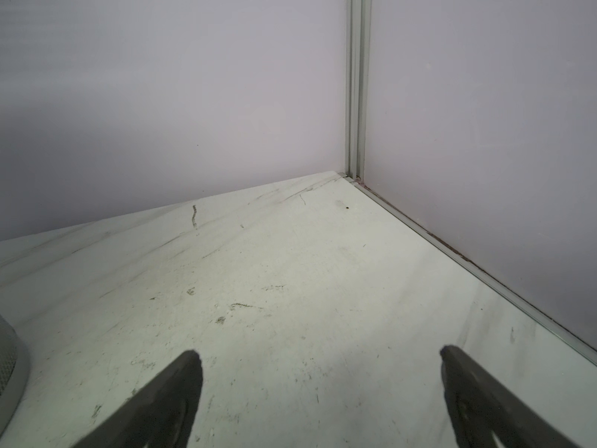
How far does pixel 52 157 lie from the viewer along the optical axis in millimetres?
390

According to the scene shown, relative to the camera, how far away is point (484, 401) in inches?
2.61

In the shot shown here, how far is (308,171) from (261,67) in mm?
201

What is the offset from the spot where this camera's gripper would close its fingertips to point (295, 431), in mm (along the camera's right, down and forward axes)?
(-7, 78, 72)

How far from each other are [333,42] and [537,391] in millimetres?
506

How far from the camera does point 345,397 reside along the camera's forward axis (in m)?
0.180

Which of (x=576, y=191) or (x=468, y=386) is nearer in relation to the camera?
(x=468, y=386)

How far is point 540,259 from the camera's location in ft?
0.836

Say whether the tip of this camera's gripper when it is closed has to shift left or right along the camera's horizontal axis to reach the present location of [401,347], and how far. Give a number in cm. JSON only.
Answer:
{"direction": "right", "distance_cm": 8.0}

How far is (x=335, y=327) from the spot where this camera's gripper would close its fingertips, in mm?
139

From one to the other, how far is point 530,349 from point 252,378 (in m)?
0.222

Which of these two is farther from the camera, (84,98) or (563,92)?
(84,98)

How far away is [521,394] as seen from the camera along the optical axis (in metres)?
0.168

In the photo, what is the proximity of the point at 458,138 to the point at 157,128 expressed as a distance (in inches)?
17.59

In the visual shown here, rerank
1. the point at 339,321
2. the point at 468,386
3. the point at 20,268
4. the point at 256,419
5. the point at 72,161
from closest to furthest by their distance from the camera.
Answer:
1. the point at 468,386
2. the point at 256,419
3. the point at 339,321
4. the point at 20,268
5. the point at 72,161

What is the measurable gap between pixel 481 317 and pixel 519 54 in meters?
0.244

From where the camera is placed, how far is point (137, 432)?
0.227 feet

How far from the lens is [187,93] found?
0.406m

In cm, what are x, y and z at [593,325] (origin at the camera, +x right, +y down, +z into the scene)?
(28.7, 9.2, 22.4)

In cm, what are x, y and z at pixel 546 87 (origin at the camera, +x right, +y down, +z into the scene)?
(23.3, -12.0, 21.5)

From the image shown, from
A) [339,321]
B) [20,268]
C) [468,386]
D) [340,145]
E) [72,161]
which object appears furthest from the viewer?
[340,145]

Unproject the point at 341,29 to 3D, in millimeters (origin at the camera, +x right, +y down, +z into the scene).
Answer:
(77, -324, 432)

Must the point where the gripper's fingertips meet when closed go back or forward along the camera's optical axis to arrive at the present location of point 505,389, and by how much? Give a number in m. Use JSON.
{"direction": "back", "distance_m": 0.029}

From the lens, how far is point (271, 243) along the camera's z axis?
336mm

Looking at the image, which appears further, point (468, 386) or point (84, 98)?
point (84, 98)

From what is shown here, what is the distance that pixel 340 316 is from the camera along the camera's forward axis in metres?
0.236

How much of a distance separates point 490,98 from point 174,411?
0.365 metres
